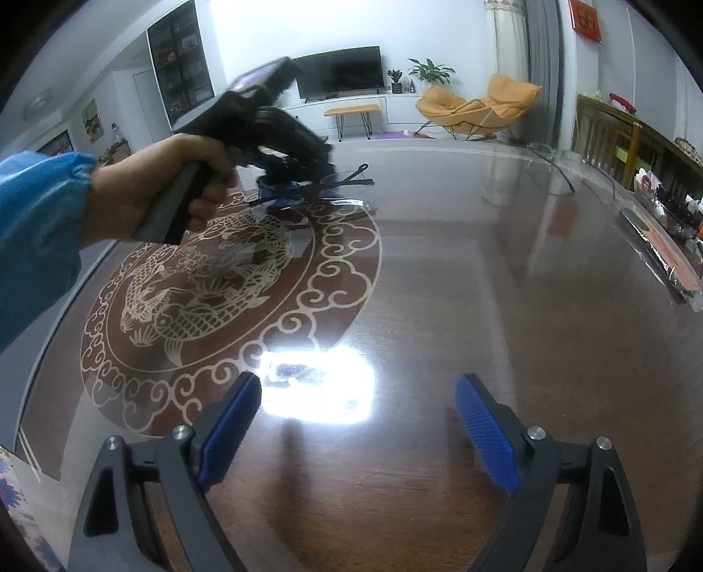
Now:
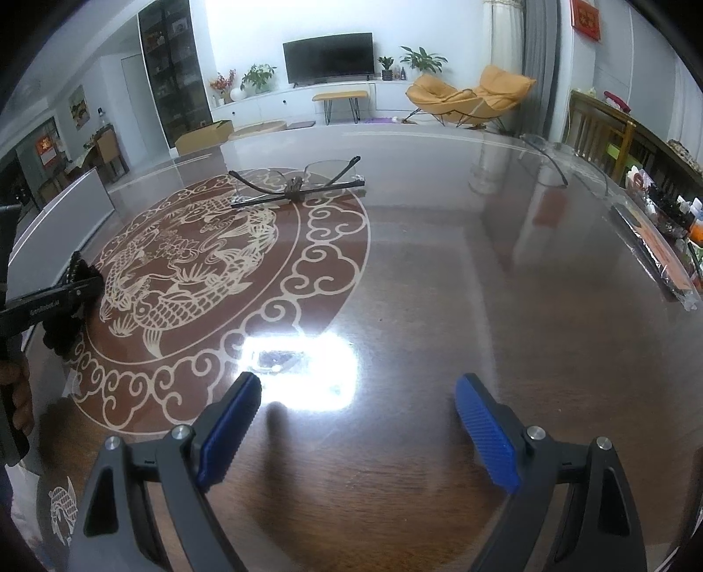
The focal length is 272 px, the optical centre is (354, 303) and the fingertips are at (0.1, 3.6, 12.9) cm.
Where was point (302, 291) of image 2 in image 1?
[317, 305]
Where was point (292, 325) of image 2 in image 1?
[308, 336]
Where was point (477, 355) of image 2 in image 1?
[486, 364]
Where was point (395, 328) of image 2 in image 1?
[405, 338]
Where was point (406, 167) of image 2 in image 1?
[417, 182]
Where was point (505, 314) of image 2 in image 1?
[516, 324]
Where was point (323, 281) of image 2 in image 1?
[337, 295]
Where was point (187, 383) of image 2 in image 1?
[207, 391]
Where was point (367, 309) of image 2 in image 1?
[379, 320]
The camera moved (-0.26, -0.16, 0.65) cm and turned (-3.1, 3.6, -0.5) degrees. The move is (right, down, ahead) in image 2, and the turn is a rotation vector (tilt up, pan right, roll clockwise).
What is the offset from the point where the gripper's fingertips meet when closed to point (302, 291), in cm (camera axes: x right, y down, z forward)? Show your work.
In image 1: (317, 305)
Lens distortion: small
With the camera's turn undone = (317, 305) rotated by (3.1, -3.6, 0.5) degrees = (299, 290)
Shift in x = 299 - 302 = -3 px, too small to triangulate
Estimated depth ≈ 18.0 cm
Right of the camera = (x - centre x) * depth / focal length = (302 - 354) * 18.0 / 272 = -3.4 cm
Down from the camera = (y - centre y) * depth / focal length = (291 - 303) * 18.0 / 272 = -0.8 cm
From the fingertips = (right, down, depth) - fingertips = (-3.4, -0.8, 18.0) - (0.1, 3.6, 12.9) = (-3.5, -4.4, 5.1) cm
Between the fingers? no
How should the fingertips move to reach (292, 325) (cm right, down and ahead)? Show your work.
In image 1: (308, 336)
Lens distortion: small
With the camera's turn undone = (308, 336) rotated by (3.1, -3.6, 0.5) degrees = (290, 321)
Shift in y = 321 - 325 = -4 px, too small to triangulate
Estimated depth ≈ 16.2 cm
Right of the camera = (x - centre x) * depth / focal length = (292 - 354) * 16.2 / 272 = -3.7 cm
Down from the camera = (y - centre y) * depth / focal length = (325 - 303) * 16.2 / 272 = 1.3 cm
From the fingertips = (right, down, depth) - fingertips = (-3.7, 1.3, 16.2) - (0.1, 3.6, 12.9) = (-3.8, -2.3, 3.3) cm
Between the fingers? no
